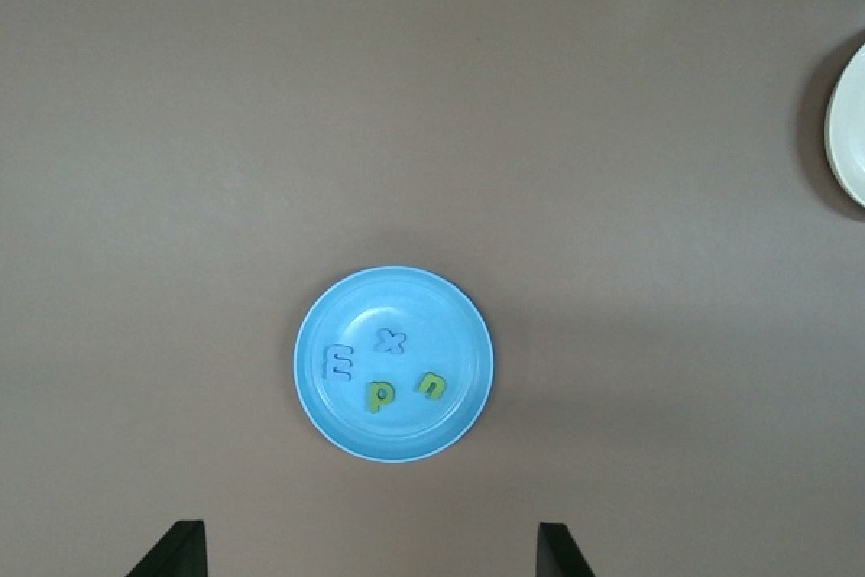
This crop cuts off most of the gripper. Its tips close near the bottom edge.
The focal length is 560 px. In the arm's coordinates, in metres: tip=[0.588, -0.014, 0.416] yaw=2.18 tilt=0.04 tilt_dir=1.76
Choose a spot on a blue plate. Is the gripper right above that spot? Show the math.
Blue plate: at (439, 301)
Going straight down, the gripper lands at: (381, 361)
Gap right in the picture ~ 0.060 m
Gap up in the picture ~ 0.060 m
Picture right, in the arm's axes = (cos(yaw), sin(yaw)) = (cos(2.18), sin(2.18)) = (-0.572, 0.820)
Picture up, in the arm's axes = (-sin(yaw), cos(yaw)) = (-0.820, -0.572)
Move = gap right * picture right + gap up * picture up = 0.060 * (-0.572, 0.820) + 0.060 * (-0.820, -0.572) = (-0.084, 0.015) m
Target = tip + move = (0.588, -0.014) + (-0.084, 0.015) = (0.504, 0.001) m
Length of the move = sqrt((-0.084)**2 + 0.015**2) = 0.085 m
Lined up (within 0.02 m)? 0.085 >= 0.02, so no
